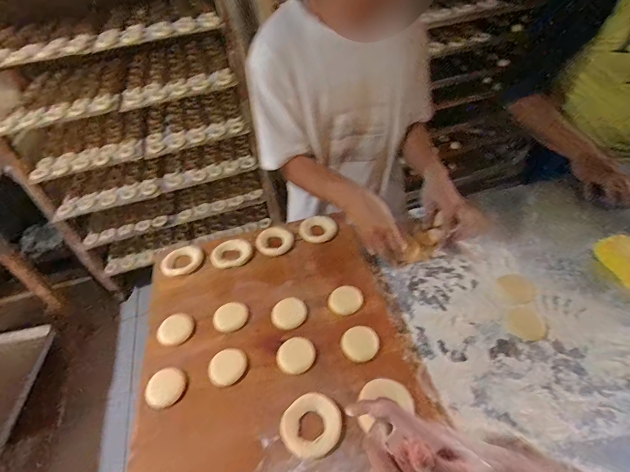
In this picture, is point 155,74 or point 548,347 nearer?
point 548,347

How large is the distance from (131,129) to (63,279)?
864 millimetres

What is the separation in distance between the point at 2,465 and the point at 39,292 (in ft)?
2.077

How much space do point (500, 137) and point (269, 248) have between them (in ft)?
2.686

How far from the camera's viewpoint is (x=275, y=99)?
2.461 feet

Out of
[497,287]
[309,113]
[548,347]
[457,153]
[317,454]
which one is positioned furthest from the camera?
[457,153]

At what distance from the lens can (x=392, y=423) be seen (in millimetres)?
369

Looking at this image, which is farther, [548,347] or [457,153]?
[457,153]

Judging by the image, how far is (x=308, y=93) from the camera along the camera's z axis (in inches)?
29.57

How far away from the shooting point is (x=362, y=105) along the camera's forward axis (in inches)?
32.40

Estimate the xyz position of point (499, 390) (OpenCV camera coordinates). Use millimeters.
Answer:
(292, 244, 568)

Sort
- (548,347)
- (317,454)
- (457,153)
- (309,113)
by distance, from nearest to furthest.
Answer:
1. (317,454)
2. (548,347)
3. (309,113)
4. (457,153)

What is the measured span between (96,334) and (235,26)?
1608mm

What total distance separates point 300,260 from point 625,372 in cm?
57.8

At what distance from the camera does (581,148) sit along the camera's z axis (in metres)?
0.942

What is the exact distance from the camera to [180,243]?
193.2cm

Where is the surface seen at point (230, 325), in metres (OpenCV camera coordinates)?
(-0.150, 0.158, 0.639)

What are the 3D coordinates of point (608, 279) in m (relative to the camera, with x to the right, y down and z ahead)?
(0.560, 0.083, 0.678)

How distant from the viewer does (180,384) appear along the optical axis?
57.9 centimetres

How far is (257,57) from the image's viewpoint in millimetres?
715

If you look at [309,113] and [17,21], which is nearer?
[309,113]

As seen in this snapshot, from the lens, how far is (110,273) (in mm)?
1751

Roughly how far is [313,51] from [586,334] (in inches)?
28.55
